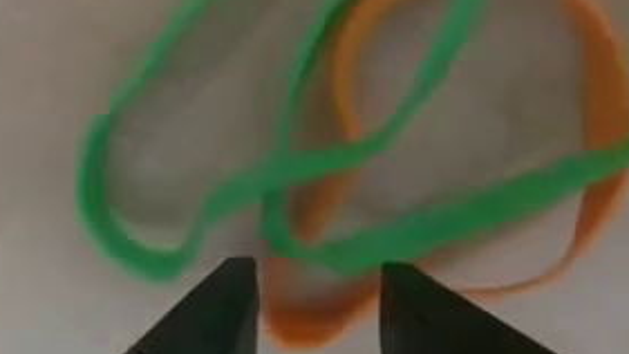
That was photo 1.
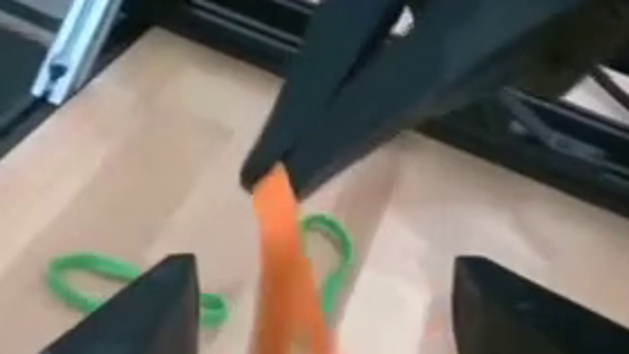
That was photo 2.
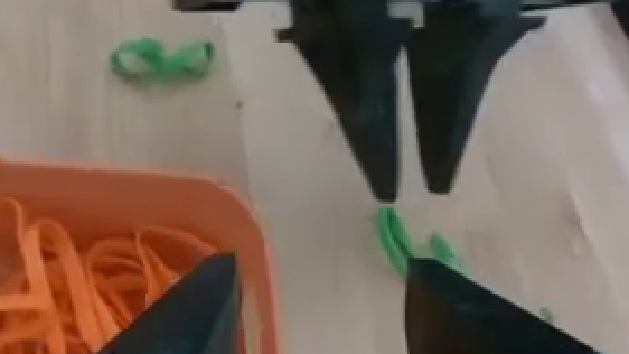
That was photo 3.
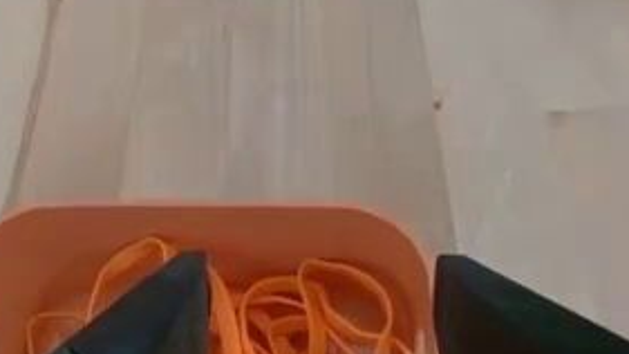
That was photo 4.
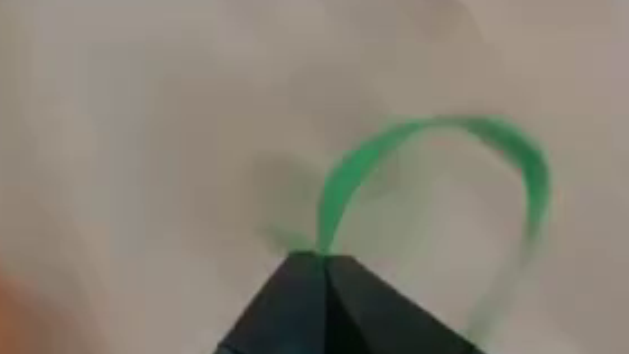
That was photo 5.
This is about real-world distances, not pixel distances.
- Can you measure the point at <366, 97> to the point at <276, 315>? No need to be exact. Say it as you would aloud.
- Twenty-one centimetres
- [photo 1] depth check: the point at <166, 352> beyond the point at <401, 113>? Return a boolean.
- False
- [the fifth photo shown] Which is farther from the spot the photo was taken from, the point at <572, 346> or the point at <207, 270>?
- The point at <207, 270>
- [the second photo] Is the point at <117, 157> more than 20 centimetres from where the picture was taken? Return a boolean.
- True
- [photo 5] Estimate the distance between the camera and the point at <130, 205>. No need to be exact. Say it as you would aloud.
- Twenty-eight centimetres
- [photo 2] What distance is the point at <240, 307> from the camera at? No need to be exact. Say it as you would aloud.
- Thirty-two centimetres
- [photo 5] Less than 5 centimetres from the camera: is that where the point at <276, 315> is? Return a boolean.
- False
